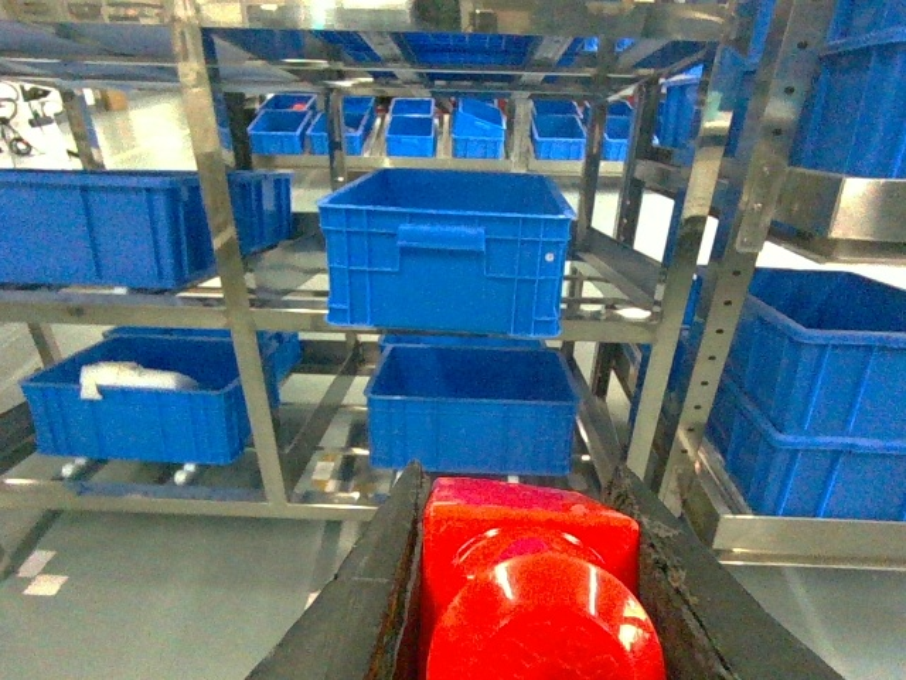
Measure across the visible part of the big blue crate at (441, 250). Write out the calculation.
Physical span ≈ 29.7 cm
Edge pixels: (328, 245), (564, 257)
Span in pixels = √((564 − 328)² + (257 − 245)²) = 236 px
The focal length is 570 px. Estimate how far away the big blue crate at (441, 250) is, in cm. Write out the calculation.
Distance from the camera = focal length × physical span ÷ span in pixels = 570 × 29.7 ÷ 236 = 71.7 cm
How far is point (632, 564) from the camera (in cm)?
7.5
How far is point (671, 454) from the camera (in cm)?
103.4
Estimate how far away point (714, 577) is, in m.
0.072
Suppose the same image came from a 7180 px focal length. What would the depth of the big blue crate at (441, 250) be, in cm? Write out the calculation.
Distance from the camera = focal length × physical span ÷ span in pixels = 7180 × 29.7 ÷ 236 = 903.6 cm
